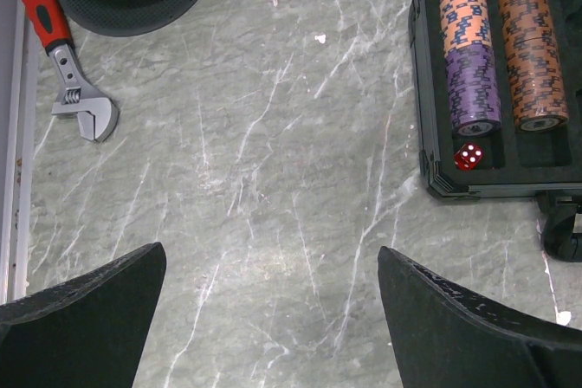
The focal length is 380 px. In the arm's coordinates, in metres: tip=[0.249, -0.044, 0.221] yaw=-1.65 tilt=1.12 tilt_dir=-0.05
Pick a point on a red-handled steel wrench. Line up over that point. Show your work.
Red-handled steel wrench: at (82, 103)
Spot straight below the gripper: (292, 280)
Offset right in the picture: about -0.223 m
Offset up in the picture: about 0.182 m
Picture right, in the arm's axes = (cos(yaw), sin(yaw)) = (cos(-1.65), sin(-1.65)) = (-0.079, -0.997)
Picture up, in the arm's axes = (-sin(yaw), cos(yaw)) = (0.997, -0.079)
Move = offset right * picture right + offset up * picture up = -0.223 * (-0.079, -0.997) + 0.182 * (0.997, -0.079) = (0.199, 0.208) m
New position = tip + move = (0.249, -0.044) + (0.199, 0.208) = (0.448, 0.164) m
Length of the move = sqrt(0.199^2 + 0.208^2) = 0.288 m
Lined up before the move (within 0.02 m)? 0.288 >= 0.02, so no
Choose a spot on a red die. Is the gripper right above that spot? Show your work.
Red die: at (468, 156)
Spot straight below the gripper: (292, 280)
Offset right in the picture: about 0.150 m
Offset up in the picture: about 0.102 m
Picture right, in the arm's axes = (cos(yaw), sin(yaw)) = (cos(-1.65), sin(-1.65)) = (-0.079, -0.997)
Picture up, in the arm's axes = (-sin(yaw), cos(yaw)) = (0.997, -0.079)
Move = offset right * picture right + offset up * picture up = 0.150 * (-0.079, -0.997) + 0.102 * (0.997, -0.079) = (0.090, -0.158) m
New position = tip + move = (0.249, -0.044) + (0.090, -0.158) = (0.339, -0.202) m
Length of the move = sqrt(0.090^2 + (-0.158)^2) = 0.182 m
Lined up (within 0.02 m)? 0.182 >= 0.02, so no
